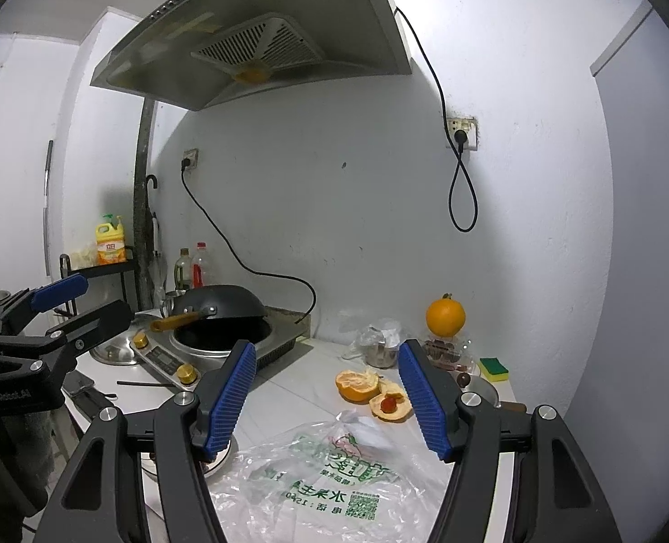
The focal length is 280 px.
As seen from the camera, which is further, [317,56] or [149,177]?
[149,177]

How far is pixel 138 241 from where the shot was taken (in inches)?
41.39

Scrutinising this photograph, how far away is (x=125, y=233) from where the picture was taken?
3.377 feet

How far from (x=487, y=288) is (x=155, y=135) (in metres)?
1.542

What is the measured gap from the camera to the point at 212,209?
38.12 inches

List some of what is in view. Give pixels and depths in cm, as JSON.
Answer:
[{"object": "plastic bag", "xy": [331, 481], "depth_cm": 33.8}, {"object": "peeled orange", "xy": [358, 384], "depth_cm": 55.0}]

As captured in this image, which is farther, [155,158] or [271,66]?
[155,158]

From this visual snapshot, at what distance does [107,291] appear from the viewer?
1061 mm

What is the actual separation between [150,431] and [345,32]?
2.538 feet

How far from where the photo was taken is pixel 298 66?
71.0 cm

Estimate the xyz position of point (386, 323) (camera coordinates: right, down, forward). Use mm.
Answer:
(132, 132, 687)

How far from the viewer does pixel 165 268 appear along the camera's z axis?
1.119 m

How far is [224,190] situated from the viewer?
93.6 cm

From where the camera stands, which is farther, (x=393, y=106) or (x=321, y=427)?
(x=393, y=106)

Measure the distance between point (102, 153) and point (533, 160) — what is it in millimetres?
1672

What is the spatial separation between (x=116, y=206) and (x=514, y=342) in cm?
166.7

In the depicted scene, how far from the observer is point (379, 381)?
1.949 ft

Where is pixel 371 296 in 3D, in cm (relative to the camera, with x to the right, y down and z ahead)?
(10.6, 7.1, 79.4)
